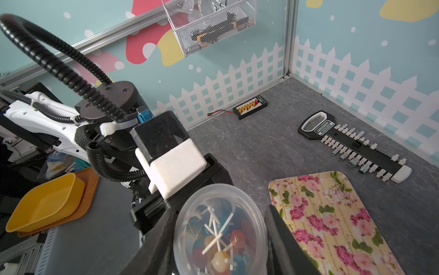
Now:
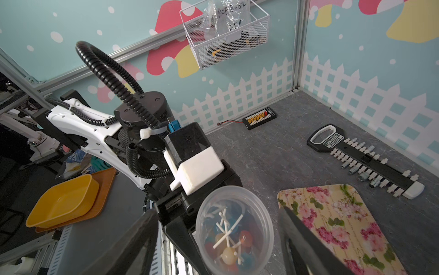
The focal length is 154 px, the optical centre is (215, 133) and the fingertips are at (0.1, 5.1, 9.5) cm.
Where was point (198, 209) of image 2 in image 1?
[176, 216]
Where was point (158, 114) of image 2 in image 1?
[126, 107]
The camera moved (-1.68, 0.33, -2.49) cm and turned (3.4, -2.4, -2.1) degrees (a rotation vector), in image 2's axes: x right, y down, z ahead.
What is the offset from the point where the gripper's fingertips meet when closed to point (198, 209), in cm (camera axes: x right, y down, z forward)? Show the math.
Same point in image 1: (176, 216)
Lens distortion: small
With the camera's turn undone = (176, 216) rotated by (-3.4, 2.4, 2.1) degrees = (178, 226)
Shift in x = 178 - 198 = -20 px
Pixels from centre = 178 - 215 = -37 px
Depth = (focal length * move right - pixels from centre * move ahead) / shift = (154 * (-1.68) - (-37) * (-2.49)) / (-20) = (-258.72 - 92.13) / (-20) = -350.85 / (-20) = 17.5 cm
Right of the camera ≈ -2.0 cm
Down from the camera ≈ 8.1 cm
From the fingertips = (right, down, depth) - fingertips = (-2.0, 8.1, 17.5) - (0.1, 5.1, 9.5) = (-2.1, 3.0, 8.0) cm
Is that point where the fingertips would close? no
